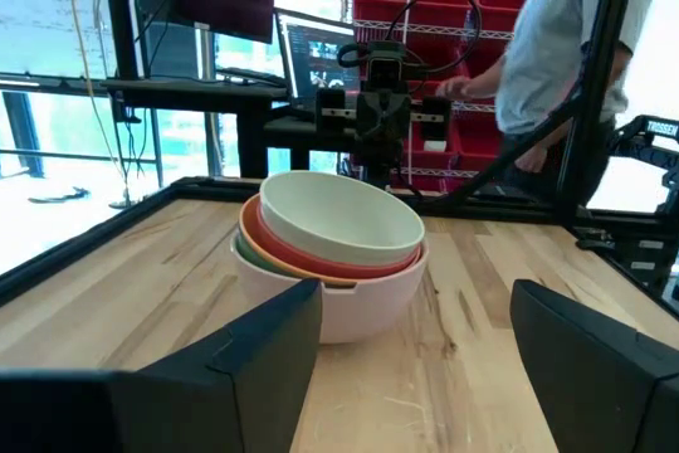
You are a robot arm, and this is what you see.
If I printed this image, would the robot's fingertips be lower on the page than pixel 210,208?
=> yes
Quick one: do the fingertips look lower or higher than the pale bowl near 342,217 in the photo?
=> lower
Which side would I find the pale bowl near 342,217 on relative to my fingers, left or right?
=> left
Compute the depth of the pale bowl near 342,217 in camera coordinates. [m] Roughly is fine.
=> roughly 0.42m
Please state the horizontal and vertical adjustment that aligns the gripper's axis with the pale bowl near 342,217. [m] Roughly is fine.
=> 0.05m to the left; 0.07m down
